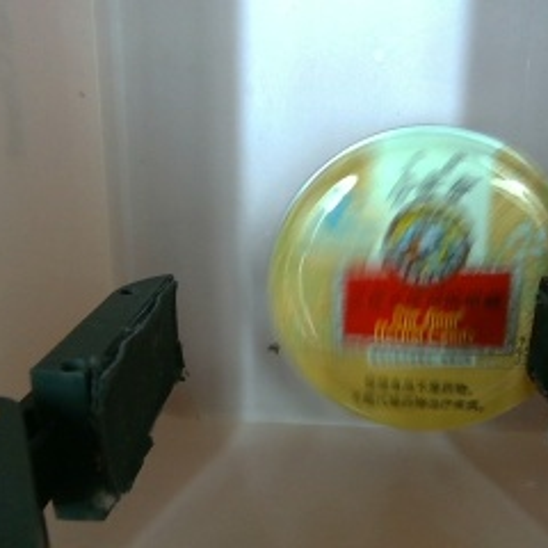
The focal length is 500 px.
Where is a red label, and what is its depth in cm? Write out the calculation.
Pixel: (450, 313)
Edge pixels: (343, 307), (508, 310)
Size in pixels = √((508 - 343)² + (310 - 307)²) = 165 px
Real size ≈ 3.2 cm
Distance from the camera = focal length · real size / size in pixels = 500 · 3.2 / 165 = 9.7 cm
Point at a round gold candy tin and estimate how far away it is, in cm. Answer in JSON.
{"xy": [430, 229], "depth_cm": 9.3}
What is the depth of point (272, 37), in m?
0.123
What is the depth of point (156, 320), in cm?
8.5
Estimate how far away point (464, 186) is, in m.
0.092
